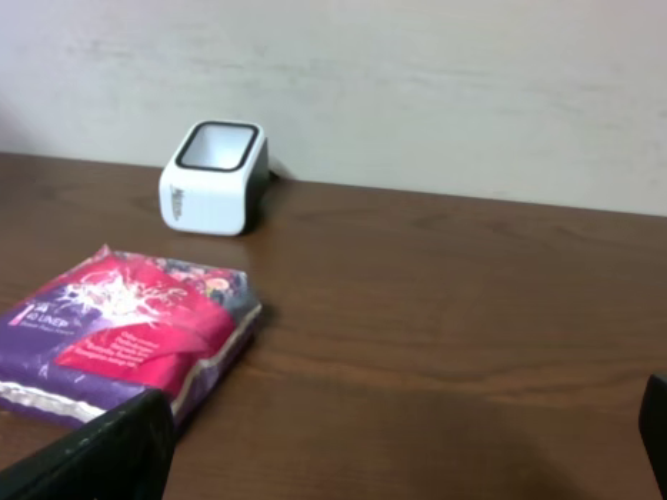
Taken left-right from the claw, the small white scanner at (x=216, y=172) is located 18.3 cm to the left.
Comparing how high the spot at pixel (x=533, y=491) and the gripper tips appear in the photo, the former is lower.
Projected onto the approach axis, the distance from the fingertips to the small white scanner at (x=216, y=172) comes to 38.2 cm.
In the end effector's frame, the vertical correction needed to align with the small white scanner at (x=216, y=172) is 4.5 cm down.
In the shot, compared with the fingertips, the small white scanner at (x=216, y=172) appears higher.
